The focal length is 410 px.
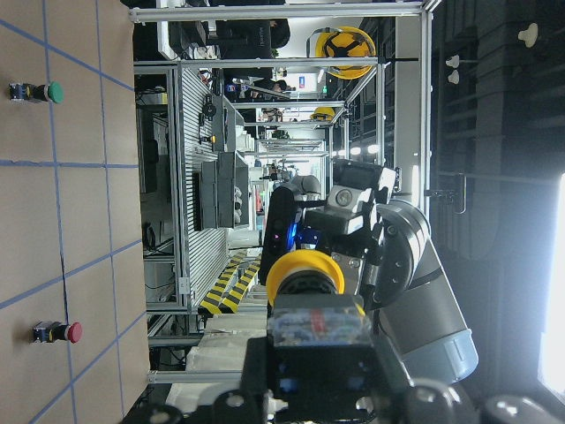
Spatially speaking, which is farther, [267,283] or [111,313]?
[111,313]

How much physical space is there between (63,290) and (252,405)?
92.8cm

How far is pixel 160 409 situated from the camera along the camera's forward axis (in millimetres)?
101

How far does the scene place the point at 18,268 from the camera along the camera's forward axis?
2.464ft

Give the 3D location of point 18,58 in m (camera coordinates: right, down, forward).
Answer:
(-0.490, -0.285, 0.749)

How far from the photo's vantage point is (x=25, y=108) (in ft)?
2.533

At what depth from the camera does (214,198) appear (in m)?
2.095

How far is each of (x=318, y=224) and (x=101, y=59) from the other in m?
1.072

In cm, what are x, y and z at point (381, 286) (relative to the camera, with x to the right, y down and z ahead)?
(7.4, 5.6, 31.2)

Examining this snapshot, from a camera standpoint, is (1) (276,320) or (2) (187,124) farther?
(2) (187,124)

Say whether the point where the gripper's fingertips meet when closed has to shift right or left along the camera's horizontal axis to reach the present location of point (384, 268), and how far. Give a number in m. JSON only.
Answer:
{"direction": "right", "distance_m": 0.062}

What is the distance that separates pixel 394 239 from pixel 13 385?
0.766m

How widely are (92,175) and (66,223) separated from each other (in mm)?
174

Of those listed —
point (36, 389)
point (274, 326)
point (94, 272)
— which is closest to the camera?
point (274, 326)

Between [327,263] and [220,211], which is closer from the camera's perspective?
[327,263]

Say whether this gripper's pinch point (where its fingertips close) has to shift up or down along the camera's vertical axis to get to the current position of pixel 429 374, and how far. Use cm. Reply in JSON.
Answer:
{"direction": "down", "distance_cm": 10.4}

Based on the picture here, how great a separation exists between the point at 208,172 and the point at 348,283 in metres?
1.902

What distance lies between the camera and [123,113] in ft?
4.044

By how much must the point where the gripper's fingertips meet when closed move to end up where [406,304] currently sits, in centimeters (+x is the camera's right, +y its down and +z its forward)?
(11.0, 3.4, 25.3)

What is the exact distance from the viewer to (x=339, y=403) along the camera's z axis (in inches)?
4.31

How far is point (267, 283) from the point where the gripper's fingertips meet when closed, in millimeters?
64

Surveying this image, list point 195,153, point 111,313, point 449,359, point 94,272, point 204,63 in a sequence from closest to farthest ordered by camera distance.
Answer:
point 449,359 → point 94,272 → point 111,313 → point 204,63 → point 195,153

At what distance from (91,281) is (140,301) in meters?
0.358

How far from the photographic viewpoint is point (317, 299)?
6.30 inches

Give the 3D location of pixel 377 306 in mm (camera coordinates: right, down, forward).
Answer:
(75, 75, 334)

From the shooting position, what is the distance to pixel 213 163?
6.870 ft

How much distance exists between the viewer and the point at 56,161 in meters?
0.877
